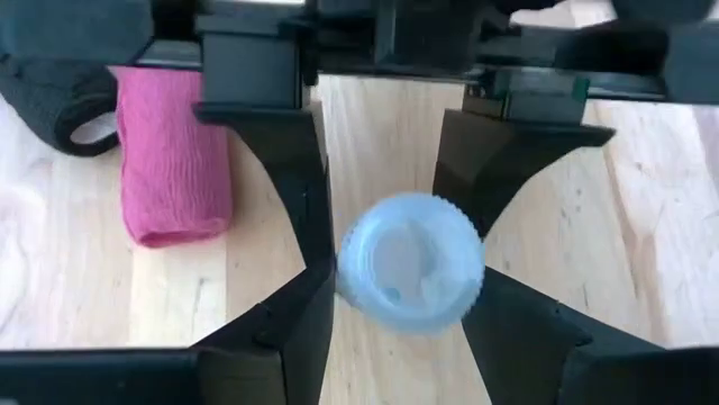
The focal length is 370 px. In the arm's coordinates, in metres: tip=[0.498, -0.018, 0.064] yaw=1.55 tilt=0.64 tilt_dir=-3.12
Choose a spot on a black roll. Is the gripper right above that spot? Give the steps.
Black roll: pixel (56, 107)
Where the gripper would land: (396, 269)
Error right in the image ≈ -0.145 m
Error up in the image ≈ 0.073 m
Image right, in the arm's axes = (cos(yaw), sin(yaw)) = (cos(1.55), sin(1.55)) = (0.021, 1.000)
Image up, in the arm's axes = (-sin(yaw), cos(yaw)) = (-1.000, 0.021)
Move = error right · image right + error up · image up = -0.145 · (0.021, 1.000) + 0.073 · (-1.000, 0.021) = (-0.076, -0.143) m
Target = tip + move = (0.498, -0.018) + (-0.076, -0.143) = (0.422, -0.161) m
Length of the move = √((-0.076)² + (-0.143)²) = 0.162 m
Lined up (within 0.02 m)? 0.162 ≥ 0.02, so no
